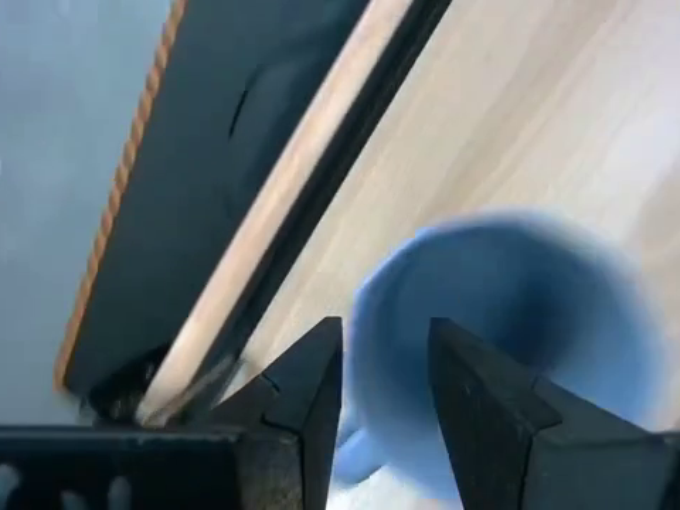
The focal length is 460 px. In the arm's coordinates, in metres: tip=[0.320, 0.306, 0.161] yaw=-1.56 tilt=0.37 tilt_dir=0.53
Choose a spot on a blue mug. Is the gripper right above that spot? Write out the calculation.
Blue mug: pixel (506, 274)
Where the gripper would land: (419, 291)
Offset right in the picture ≈ 0.042 m
Offset up in the picture ≈ 0.009 m
Picture right, in the arm's axes = (cos(yaw), sin(yaw)) = (cos(-1.56), sin(-1.56)) = (0.011, -1.000)
Picture up, in the arm's axes = (-sin(yaw), cos(yaw)) = (1.000, 0.011)
Move = offset right × picture right + offset up × picture up = 0.042 × (0.011, -1.000) + 0.009 × (1.000, 0.011) = (0.009, -0.042) m
Goal = tip + move = (0.320, 0.306) + (0.009, -0.042) = (0.329, 0.264) m
Distance to move = √(0.009² + (-0.042)²) = 0.043 m
Lined up (within 0.02 m)? 0.043 ≥ 0.02, so no
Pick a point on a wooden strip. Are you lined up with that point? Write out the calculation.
Wooden strip: pixel (320, 115)
Where the gripper would land: (419, 291)
Offset right in the picture ≈ -0.057 m
Offset up in the picture ≈ 0.099 m
Picture right, in the arm's axes = (cos(yaw), sin(yaw)) = (cos(-1.56), sin(-1.56)) = (0.011, -1.000)
Picture up, in the arm's axes = (-sin(yaw), cos(yaw)) = (1.000, 0.011)
Move = offset right × picture right + offset up × picture up = -0.057 × (0.011, -1.000) + 0.099 × (1.000, 0.011) = (0.098, 0.058) m
Goal = tip + move = (0.320, 0.306) + (0.098, 0.058) = (0.418, 0.364) m
Distance to move = √(0.098² + 0.058²) = 0.114 m
Lined up (within 0.02 m)? 0.114 ≥ 0.02, so no
